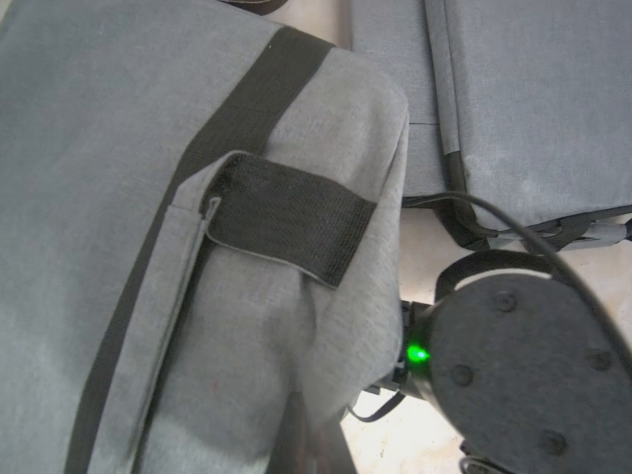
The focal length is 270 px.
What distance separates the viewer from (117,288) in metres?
0.10

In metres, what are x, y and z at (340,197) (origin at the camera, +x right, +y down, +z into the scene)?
(0.008, -0.013, 0.094)

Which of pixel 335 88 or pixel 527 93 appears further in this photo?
pixel 527 93

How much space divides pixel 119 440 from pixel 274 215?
0.285 ft

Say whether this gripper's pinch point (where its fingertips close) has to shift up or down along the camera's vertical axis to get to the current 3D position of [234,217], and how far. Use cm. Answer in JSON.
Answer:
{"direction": "up", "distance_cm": 5.8}

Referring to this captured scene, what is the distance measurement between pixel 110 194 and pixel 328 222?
0.10m

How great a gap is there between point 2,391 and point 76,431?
0.155 feet

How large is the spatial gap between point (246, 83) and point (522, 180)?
0.25 metres

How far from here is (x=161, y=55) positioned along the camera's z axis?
0.448 feet

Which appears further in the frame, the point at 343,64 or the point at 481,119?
the point at 481,119

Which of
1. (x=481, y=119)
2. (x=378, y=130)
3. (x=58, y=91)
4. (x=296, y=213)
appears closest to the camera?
(x=296, y=213)

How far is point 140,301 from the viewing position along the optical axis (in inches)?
3.33

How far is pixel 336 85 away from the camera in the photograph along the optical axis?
0.397ft

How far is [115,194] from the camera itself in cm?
10.9

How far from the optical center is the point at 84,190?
0.11 m

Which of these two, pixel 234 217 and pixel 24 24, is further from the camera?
pixel 24 24

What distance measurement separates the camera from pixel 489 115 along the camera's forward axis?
24.3cm

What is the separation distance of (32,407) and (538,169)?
0.37 m

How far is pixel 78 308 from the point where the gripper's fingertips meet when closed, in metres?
0.09

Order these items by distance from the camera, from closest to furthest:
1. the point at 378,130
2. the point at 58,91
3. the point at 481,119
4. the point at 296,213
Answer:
the point at 296,213 < the point at 378,130 < the point at 58,91 < the point at 481,119

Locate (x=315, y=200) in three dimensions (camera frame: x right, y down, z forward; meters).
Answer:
(-0.001, -0.012, 0.093)

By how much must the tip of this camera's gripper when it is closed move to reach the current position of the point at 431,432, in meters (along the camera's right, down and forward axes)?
(0.135, 0.153, 0.209)

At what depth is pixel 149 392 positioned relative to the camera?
83 millimetres

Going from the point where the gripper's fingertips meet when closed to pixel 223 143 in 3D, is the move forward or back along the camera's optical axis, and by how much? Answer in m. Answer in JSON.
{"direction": "forward", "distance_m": 0.020}

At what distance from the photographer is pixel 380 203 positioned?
0.10 m

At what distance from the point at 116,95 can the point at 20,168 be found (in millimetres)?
62

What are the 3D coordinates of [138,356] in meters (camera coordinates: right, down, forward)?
(-0.059, 0.037, 0.083)
